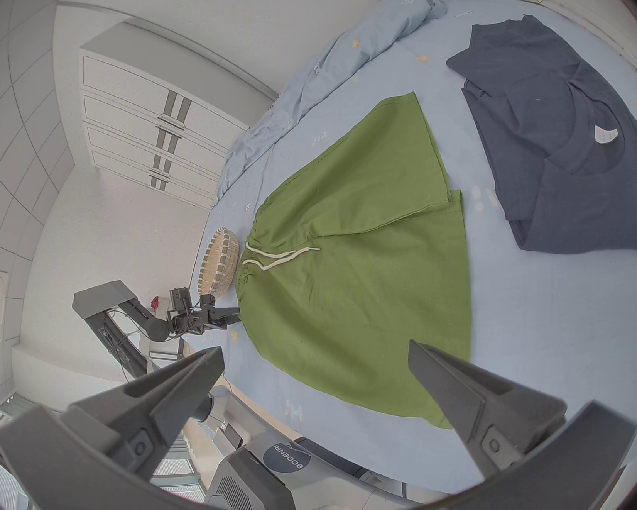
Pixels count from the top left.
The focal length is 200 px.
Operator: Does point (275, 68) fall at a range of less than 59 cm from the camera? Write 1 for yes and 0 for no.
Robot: 0
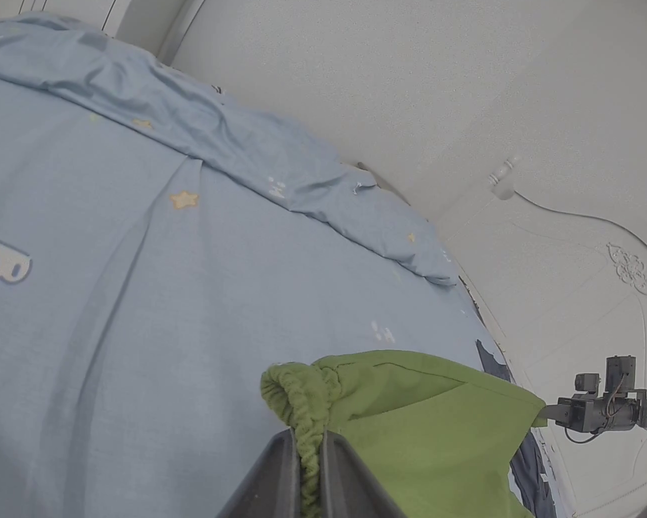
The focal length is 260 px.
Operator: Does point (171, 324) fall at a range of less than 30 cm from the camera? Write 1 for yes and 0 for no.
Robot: 1
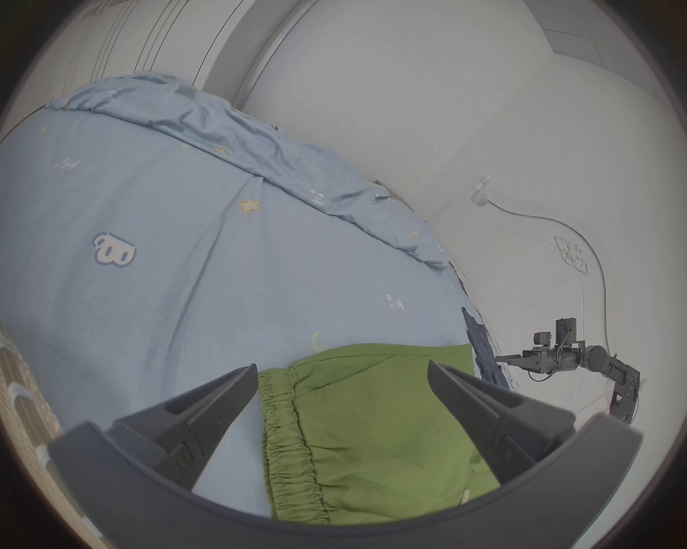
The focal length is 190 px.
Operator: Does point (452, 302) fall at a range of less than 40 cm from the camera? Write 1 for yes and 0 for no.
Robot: 0
